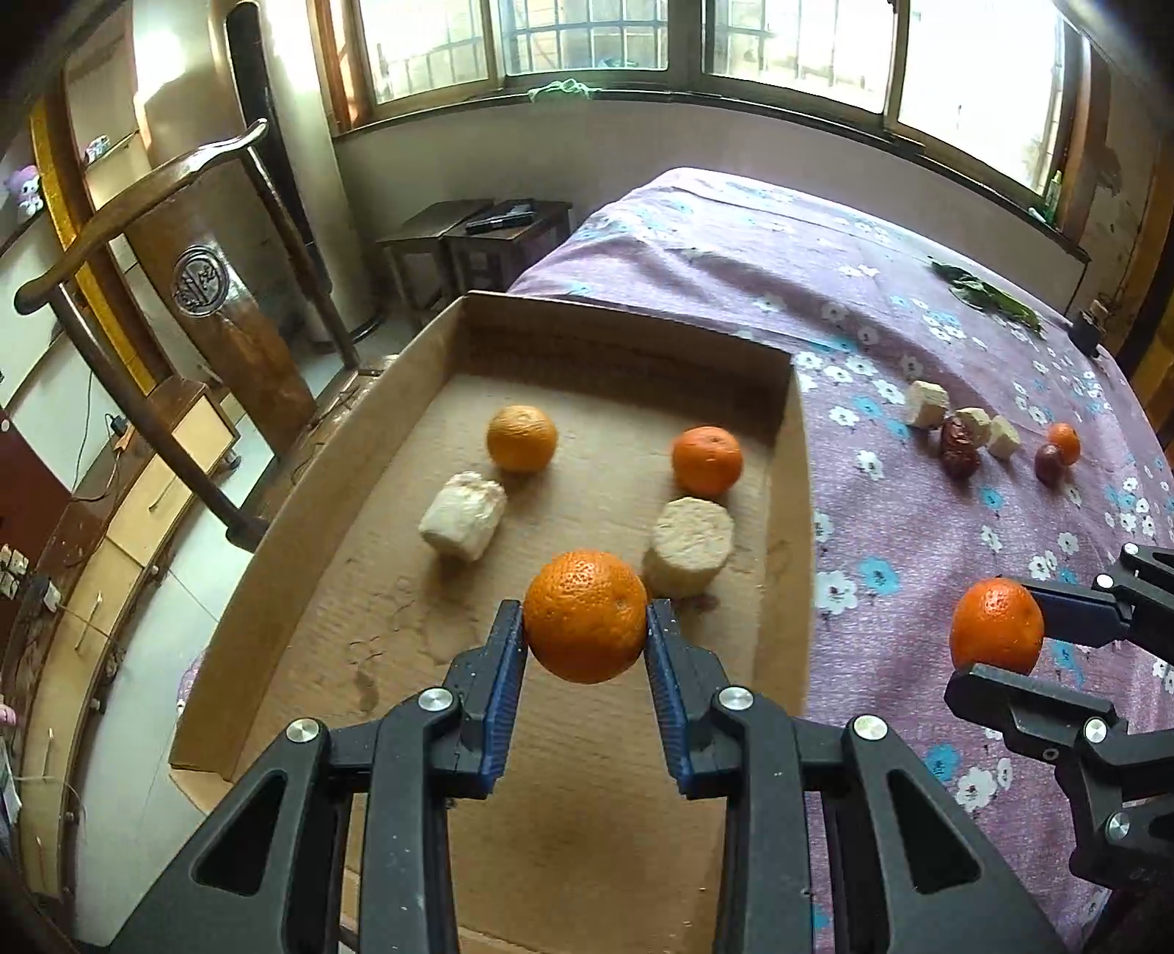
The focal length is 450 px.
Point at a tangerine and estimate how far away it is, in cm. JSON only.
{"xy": [585, 604], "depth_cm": 10.5}
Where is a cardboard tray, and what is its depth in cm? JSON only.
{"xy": [585, 853], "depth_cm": 12.1}
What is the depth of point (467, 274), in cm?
127.4
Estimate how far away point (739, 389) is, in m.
0.245
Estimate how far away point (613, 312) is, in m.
0.241
